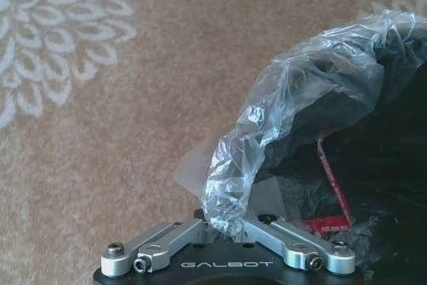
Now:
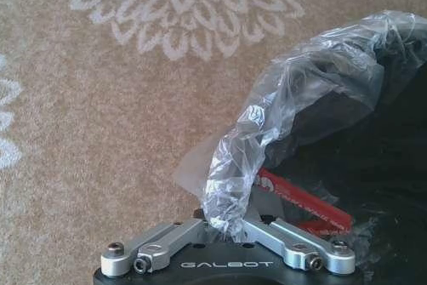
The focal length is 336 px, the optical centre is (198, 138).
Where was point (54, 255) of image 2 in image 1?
out of view
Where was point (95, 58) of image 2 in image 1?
out of view
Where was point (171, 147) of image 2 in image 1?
[16, 224]
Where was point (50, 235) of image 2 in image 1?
out of view
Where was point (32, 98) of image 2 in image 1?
out of view
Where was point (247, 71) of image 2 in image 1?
[84, 113]
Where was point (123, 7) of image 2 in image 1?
out of view
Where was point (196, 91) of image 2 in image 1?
[32, 153]
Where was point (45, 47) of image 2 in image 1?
out of view
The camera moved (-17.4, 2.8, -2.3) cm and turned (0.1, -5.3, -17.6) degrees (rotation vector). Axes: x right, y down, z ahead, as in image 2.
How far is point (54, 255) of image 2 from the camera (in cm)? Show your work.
In image 1: out of view, so can't triangulate
Estimated depth ≈ 40.1 cm
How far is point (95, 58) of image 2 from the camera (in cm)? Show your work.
In image 1: out of view, so can't triangulate
Estimated depth ≈ 49.7 cm
